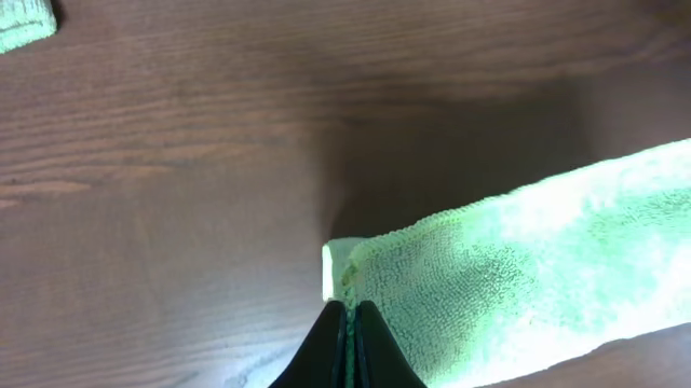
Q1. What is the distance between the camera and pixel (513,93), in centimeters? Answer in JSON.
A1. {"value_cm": 36.2}

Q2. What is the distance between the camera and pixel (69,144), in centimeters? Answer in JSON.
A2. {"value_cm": 31.8}

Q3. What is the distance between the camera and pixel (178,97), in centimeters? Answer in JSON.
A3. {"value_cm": 33.2}

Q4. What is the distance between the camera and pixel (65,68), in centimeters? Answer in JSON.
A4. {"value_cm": 32.7}

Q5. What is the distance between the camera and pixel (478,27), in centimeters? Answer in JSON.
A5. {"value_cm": 36.9}

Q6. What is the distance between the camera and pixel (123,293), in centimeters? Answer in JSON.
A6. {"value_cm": 30.5}

